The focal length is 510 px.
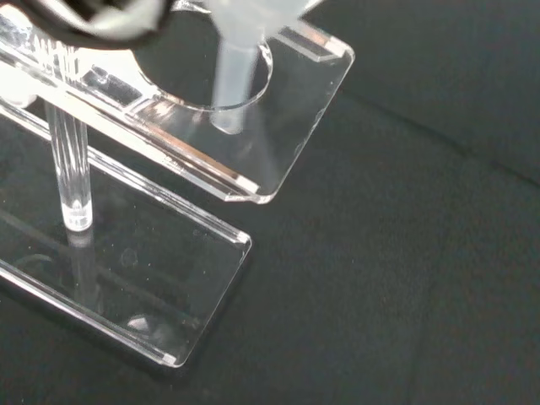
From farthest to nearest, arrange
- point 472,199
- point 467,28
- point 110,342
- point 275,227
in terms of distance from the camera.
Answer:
point 467,28 → point 472,199 → point 275,227 → point 110,342

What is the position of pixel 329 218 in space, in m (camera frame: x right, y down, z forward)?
(0.042, 0.011, 0.378)

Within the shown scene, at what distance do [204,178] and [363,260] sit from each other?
0.240 m

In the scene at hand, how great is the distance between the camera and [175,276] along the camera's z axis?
323 mm

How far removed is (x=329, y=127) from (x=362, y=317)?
0.158 m

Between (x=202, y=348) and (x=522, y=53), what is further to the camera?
(x=522, y=53)

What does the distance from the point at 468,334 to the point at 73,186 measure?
0.277m

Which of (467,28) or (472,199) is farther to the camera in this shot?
(467,28)

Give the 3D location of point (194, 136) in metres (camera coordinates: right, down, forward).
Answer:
(-0.023, -0.020, 0.151)

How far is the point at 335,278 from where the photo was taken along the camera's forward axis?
355 millimetres

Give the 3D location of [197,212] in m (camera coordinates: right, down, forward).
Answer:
(-0.050, 0.006, 0.348)

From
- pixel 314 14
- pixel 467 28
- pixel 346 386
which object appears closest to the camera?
pixel 346 386

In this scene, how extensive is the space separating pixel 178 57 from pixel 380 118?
305mm

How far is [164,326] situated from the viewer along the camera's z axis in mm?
307

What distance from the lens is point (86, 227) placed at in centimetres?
31.8

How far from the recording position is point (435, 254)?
38.9 centimetres

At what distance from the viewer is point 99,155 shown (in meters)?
0.347

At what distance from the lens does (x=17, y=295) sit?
29.3cm

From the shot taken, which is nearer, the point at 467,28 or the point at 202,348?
the point at 202,348

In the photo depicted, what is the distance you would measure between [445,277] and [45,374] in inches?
10.69

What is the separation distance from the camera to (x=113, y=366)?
289mm

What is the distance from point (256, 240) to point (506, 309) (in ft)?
0.631

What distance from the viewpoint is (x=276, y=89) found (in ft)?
0.555
